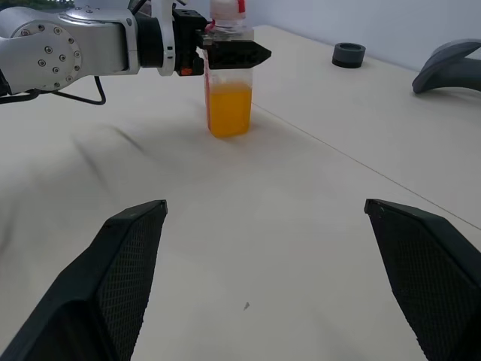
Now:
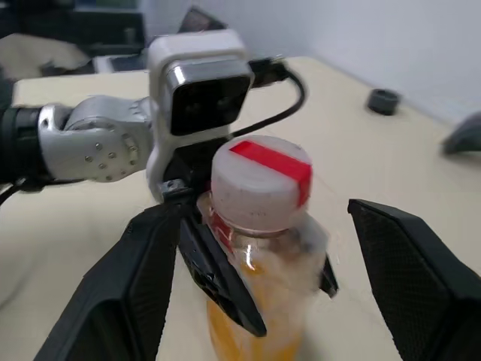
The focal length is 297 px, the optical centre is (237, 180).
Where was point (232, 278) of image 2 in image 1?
moved
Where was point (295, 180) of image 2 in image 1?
moved
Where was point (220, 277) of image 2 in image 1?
moved
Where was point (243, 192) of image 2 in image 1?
moved
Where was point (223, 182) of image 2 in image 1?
moved
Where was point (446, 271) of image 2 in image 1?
on the gripper
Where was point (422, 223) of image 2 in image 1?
on the gripper
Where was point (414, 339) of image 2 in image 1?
on the gripper
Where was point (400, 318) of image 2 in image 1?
on the gripper
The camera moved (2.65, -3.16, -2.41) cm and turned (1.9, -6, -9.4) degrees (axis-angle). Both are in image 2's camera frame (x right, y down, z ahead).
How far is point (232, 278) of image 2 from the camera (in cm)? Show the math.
Match in image 1: it moved, so can't triangulate
Estimated depth ~ 12.3 cm
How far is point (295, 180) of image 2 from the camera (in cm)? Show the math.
Match in image 1: it moved, so can't triangulate
Estimated depth ~ 10.9 cm
